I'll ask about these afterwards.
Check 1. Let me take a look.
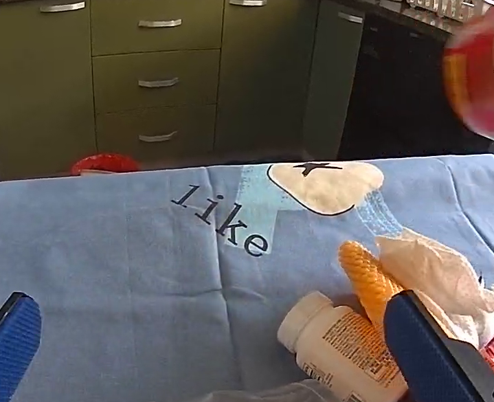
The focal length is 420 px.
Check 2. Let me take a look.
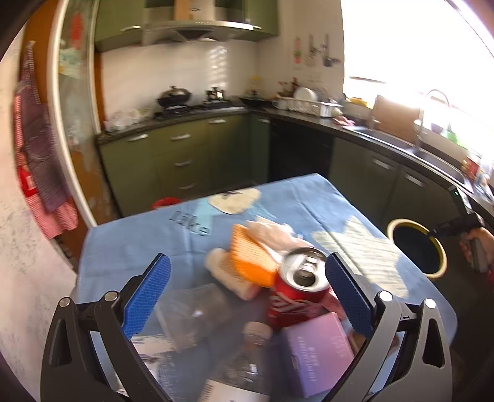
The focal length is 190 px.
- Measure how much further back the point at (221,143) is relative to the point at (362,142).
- Looks like 76.6 centimetres.
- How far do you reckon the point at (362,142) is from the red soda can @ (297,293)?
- That's roughly 89.0 centimetres.
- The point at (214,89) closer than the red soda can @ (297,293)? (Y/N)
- N
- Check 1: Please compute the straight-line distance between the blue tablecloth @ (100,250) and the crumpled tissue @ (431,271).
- About 22.8 centimetres, straight-line.
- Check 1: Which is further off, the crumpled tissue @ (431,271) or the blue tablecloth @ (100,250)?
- The farther one is the blue tablecloth.
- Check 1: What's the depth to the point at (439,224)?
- That's 38.3 centimetres.
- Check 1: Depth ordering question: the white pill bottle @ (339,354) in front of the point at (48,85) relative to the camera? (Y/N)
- Y
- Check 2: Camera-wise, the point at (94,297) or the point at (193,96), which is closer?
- The point at (94,297) sits closer.
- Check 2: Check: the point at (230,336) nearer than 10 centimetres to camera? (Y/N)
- N
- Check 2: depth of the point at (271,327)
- 20.4 centimetres from the camera.
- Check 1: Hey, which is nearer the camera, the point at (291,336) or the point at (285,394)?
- The point at (285,394) is closer.
